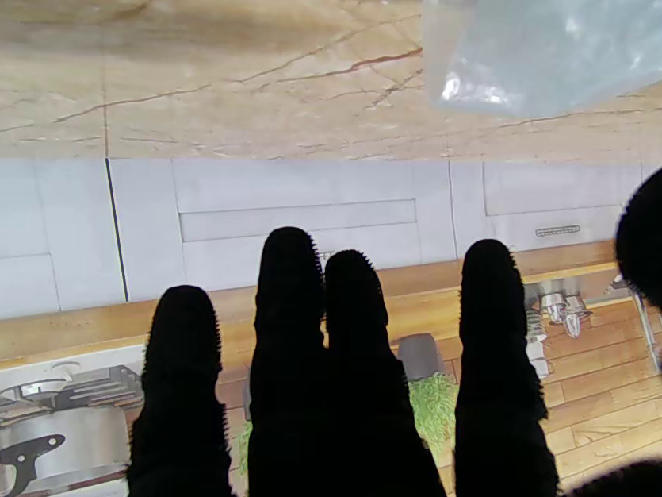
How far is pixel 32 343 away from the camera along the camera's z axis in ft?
1.277

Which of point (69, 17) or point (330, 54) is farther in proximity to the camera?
point (330, 54)

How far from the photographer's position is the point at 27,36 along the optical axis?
0.581 ft

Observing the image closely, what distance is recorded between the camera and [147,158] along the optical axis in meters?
0.405

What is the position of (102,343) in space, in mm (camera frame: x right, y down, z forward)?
(-202, 85, 407)

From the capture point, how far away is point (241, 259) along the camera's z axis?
44.1 centimetres

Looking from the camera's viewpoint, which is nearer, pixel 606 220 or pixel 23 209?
pixel 23 209

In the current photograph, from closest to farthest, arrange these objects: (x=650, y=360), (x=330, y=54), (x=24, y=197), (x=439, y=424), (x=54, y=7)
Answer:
(x=54, y=7) < (x=330, y=54) < (x=24, y=197) < (x=439, y=424) < (x=650, y=360)

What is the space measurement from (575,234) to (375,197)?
12.21 inches

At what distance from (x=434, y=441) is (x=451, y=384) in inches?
2.51

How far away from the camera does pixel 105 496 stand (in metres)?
0.394

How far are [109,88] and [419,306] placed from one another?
1.200 feet

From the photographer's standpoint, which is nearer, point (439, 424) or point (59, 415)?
point (59, 415)

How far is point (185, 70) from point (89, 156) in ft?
0.661

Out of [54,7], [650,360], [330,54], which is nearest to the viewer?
[54,7]

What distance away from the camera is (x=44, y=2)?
0.156 meters

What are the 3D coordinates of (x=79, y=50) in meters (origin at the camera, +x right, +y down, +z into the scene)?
(-0.102, -0.081, 0.190)

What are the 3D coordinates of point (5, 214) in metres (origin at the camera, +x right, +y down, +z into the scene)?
(-0.261, -0.027, 0.377)

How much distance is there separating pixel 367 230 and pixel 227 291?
16.0 centimetres

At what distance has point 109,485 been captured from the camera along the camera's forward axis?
39.6cm

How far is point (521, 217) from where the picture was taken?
0.543 meters

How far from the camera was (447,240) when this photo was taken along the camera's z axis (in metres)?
0.507

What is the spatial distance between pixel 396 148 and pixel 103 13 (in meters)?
0.273
